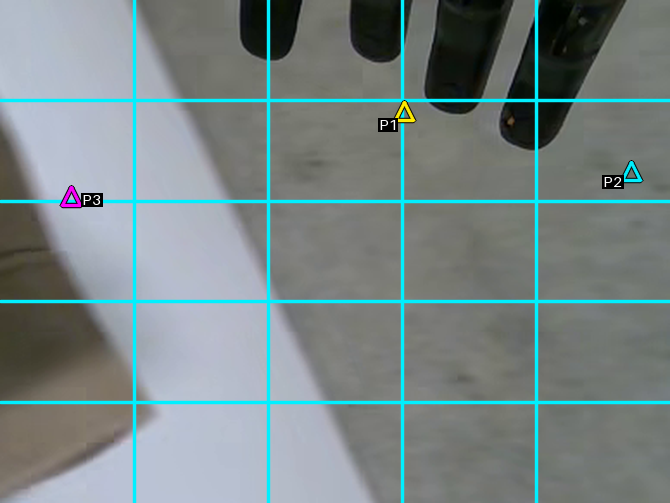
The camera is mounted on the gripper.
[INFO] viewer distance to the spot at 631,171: 51 cm.
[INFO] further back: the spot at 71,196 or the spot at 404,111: The spot at 404,111.
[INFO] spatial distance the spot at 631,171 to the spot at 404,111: 16 cm.
